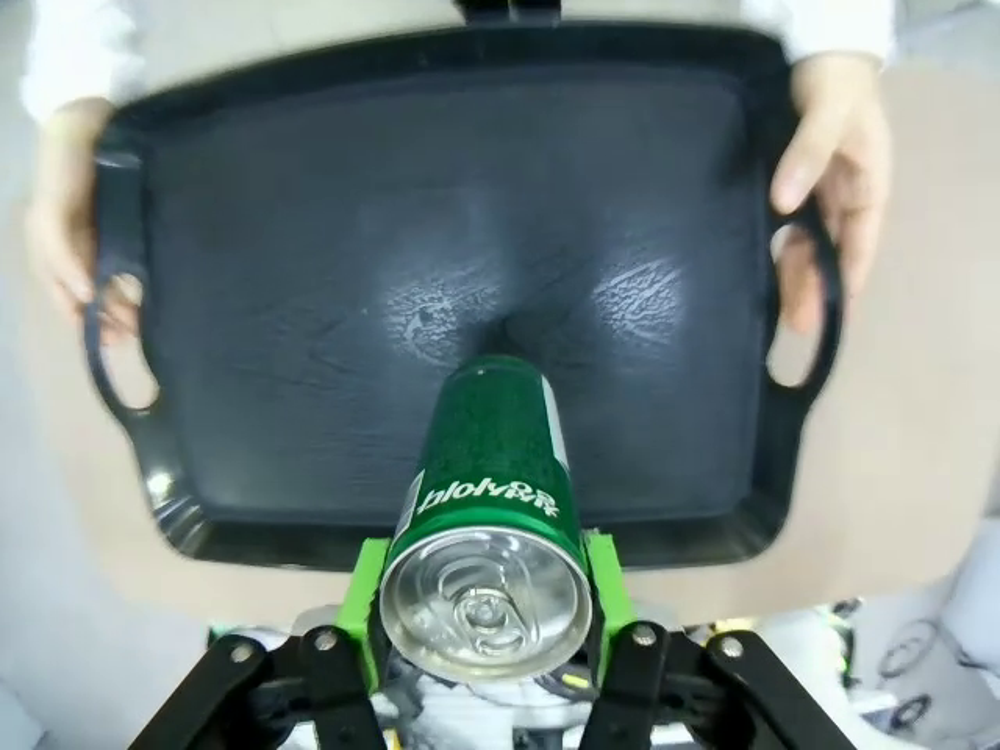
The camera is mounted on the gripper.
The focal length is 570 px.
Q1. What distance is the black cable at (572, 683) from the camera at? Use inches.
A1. 29.9 in

